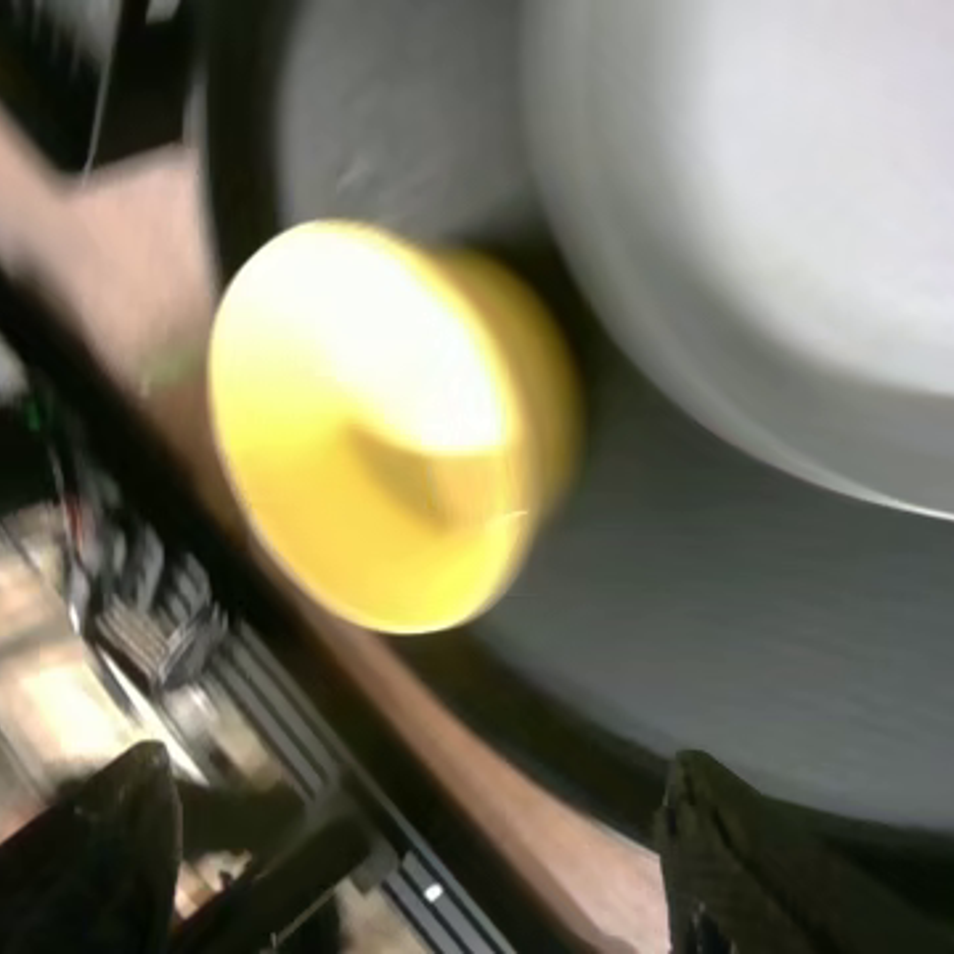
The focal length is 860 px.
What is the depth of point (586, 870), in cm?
31.9
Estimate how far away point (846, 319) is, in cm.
19.4
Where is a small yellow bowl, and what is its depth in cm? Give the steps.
Pixel: (396, 396)
Opposite edges: (209, 383), (564, 481)
Span in pixels = sqrt((564 - 209)^2 + (481 - 383)^2) = 368 px
Real span ≈ 12.0 cm
Depth = focal length * real span / span in pixels = 860 * 12.0 / 368 = 28.0 cm
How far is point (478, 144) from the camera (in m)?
0.246
